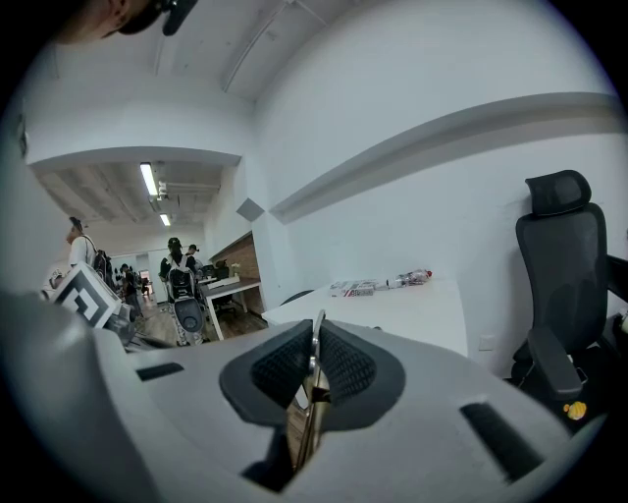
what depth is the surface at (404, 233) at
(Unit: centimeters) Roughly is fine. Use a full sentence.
The estimated depth of the surface at (404, 233) from the camera is 73 centimeters.
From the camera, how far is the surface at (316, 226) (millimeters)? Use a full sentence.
The z-distance from the camera to the surface at (316, 226) is 1179 millimeters.
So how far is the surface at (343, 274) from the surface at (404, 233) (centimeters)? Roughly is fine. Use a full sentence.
Measured in 3D, the distance from the surface at (343, 274) to the surface at (404, 233) is 51 centimeters.
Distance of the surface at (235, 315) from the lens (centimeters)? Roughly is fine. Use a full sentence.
Measured from the camera, the surface at (235, 315) is 258 centimeters away.
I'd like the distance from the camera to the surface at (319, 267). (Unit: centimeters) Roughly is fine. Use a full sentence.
Along the camera's viewing axis, the surface at (319, 267) is 122 centimeters out.
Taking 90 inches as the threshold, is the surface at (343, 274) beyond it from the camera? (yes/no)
no
